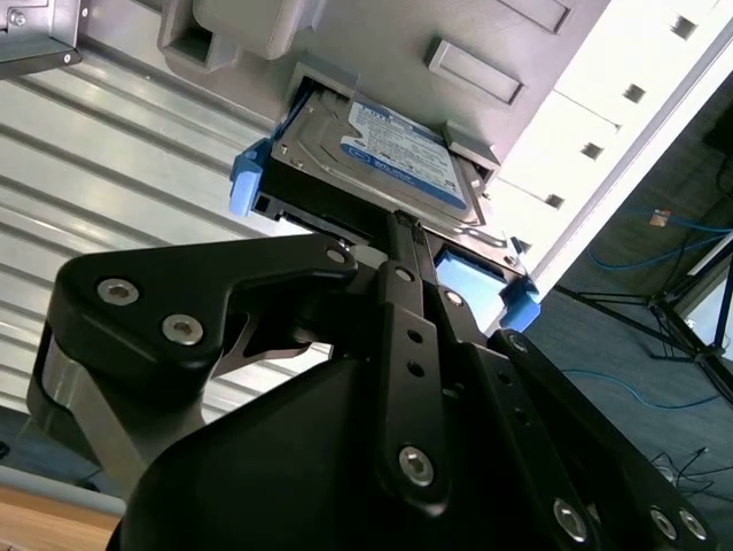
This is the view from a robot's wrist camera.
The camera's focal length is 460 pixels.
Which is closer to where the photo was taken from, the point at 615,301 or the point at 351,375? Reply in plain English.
Should be the point at 351,375.

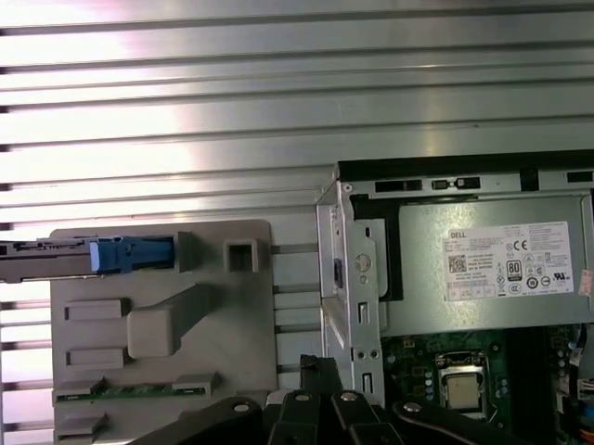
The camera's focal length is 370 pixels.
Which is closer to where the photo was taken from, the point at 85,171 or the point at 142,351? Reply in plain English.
Should be the point at 142,351.

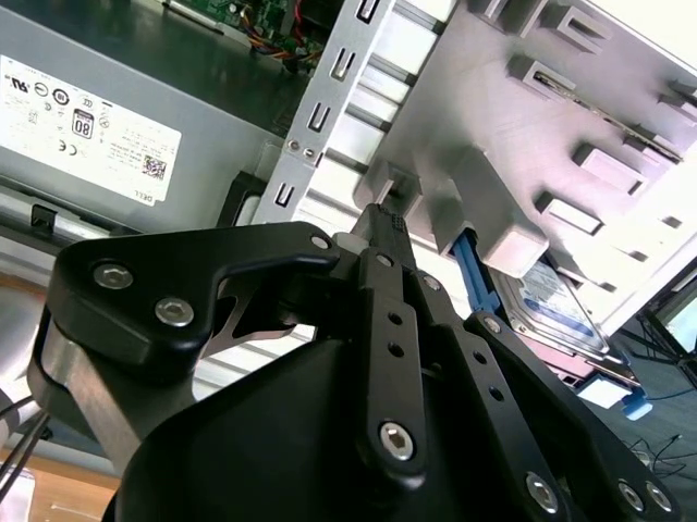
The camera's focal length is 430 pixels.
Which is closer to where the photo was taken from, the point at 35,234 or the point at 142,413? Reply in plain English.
Should be the point at 142,413.

